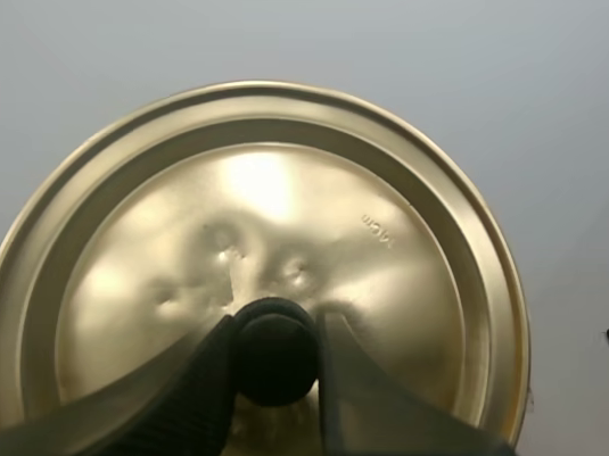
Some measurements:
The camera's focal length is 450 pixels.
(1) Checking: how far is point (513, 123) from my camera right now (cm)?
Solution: 42.4
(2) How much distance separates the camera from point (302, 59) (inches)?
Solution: 15.7
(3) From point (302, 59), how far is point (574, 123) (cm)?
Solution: 28.2
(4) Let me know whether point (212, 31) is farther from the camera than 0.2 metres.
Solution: yes
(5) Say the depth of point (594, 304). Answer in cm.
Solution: 47.9
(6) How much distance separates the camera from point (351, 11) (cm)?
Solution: 39.8
